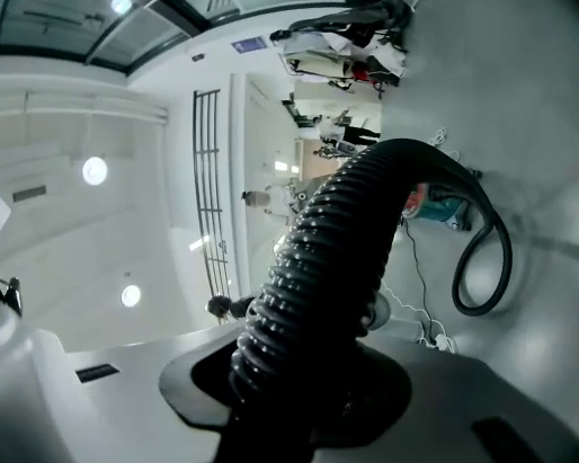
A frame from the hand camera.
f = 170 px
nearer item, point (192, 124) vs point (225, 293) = Point (192, 124).
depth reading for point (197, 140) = 342cm.
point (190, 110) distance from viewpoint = 325cm.
